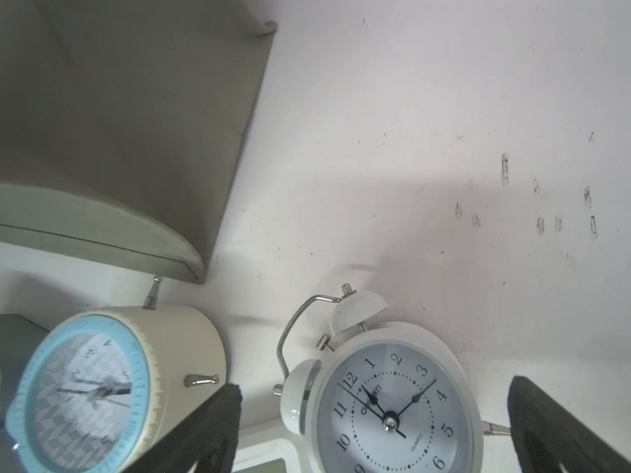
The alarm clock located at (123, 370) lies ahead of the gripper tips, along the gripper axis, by 3.3cm.
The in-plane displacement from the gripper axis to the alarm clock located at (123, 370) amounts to 11.8cm to the left and 3.2cm down.
